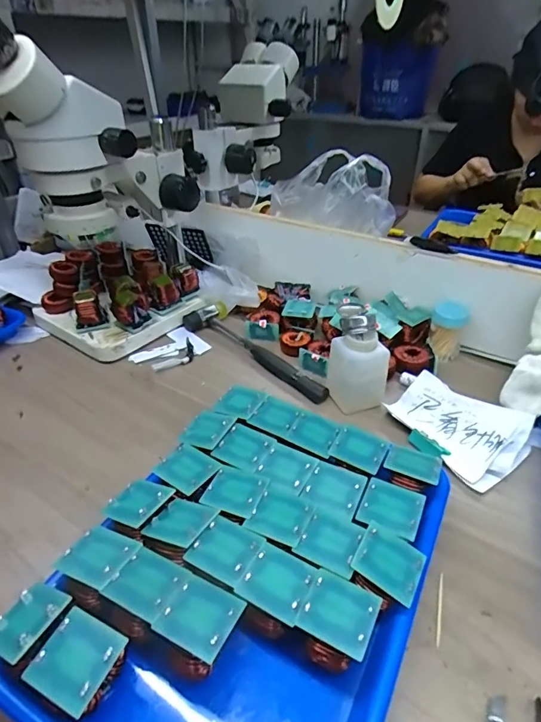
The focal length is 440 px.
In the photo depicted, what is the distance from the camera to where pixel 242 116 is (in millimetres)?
854

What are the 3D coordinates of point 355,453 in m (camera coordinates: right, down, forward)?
(0.080, 0.087, 0.415)

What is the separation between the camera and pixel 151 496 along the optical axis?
0.372m

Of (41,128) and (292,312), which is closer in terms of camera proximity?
(41,128)

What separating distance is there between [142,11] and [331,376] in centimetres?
93.0

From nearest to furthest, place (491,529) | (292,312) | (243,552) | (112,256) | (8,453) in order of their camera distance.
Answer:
1. (243,552)
2. (491,529)
3. (8,453)
4. (292,312)
5. (112,256)

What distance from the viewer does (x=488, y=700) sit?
0.294 metres

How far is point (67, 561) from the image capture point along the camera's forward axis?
0.328m

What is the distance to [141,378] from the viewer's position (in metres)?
0.597

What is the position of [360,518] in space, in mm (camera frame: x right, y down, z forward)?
(74, 129, 361)

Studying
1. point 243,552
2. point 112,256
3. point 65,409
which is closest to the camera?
point 243,552

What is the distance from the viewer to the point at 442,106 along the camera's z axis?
194.1 cm

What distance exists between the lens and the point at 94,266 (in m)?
0.728

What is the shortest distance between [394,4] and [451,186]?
450 mm

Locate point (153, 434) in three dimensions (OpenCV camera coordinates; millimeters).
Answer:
(-135, 84, 510)

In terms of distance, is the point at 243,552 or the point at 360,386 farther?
the point at 360,386

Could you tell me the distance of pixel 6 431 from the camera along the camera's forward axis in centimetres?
51.6

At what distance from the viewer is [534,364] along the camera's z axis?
0.517 meters

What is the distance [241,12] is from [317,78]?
0.451 metres

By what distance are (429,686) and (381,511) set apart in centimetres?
11.7

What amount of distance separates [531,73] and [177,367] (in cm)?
104.8

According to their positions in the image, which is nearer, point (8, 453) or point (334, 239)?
point (8, 453)

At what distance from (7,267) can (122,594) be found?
25.94 inches
